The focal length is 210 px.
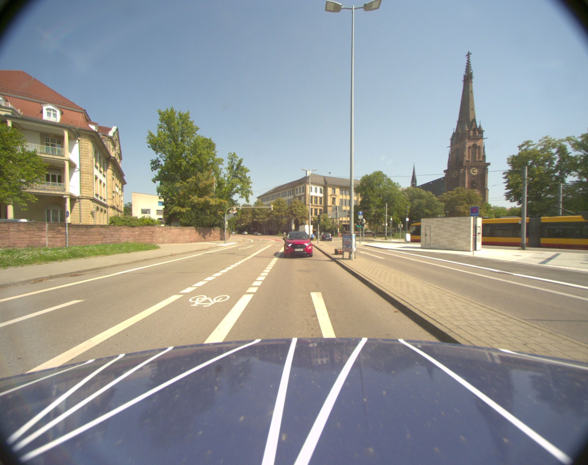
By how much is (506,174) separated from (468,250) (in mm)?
45069

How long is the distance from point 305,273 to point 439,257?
33.7 feet

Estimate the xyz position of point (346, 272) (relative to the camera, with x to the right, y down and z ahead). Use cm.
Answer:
(196, 143, 783)

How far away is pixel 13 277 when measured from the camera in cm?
775

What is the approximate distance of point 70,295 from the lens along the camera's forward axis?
5876 millimetres

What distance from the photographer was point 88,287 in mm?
6796

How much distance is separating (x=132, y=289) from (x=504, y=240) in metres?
32.8

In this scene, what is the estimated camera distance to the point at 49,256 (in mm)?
11274

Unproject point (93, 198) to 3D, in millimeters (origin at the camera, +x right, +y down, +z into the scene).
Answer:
(-28414, -5079, 29050)

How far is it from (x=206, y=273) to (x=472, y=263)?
13.1m

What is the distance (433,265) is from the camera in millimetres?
10151

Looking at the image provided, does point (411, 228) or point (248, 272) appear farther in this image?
point (411, 228)

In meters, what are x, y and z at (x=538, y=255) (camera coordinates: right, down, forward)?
(17.02, 1.44, 14.43)

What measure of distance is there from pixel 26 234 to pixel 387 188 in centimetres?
7001

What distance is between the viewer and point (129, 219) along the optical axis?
22.9 meters

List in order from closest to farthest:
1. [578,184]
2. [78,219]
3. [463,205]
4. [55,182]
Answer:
[78,219]
[55,182]
[578,184]
[463,205]

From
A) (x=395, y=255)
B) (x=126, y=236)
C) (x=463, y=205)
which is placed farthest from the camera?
(x=463, y=205)

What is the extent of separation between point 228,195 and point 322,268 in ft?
105

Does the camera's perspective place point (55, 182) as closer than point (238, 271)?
No

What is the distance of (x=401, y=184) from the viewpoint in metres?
63.0

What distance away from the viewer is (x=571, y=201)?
113 ft

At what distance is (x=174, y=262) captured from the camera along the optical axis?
12.4 metres
